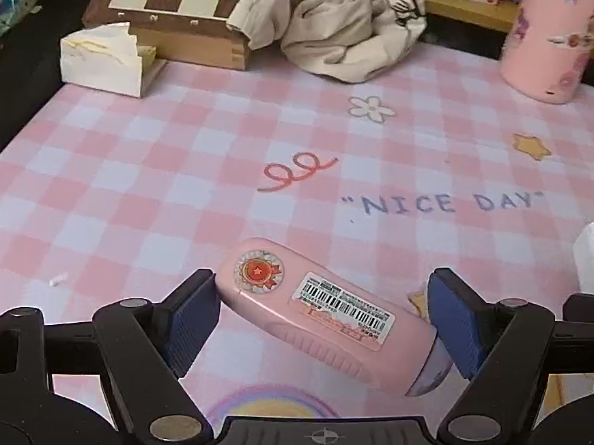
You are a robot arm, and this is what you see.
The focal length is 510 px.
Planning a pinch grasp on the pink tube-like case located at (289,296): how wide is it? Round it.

2 centimeters wide.

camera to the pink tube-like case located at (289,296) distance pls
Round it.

14 centimeters, roughly.

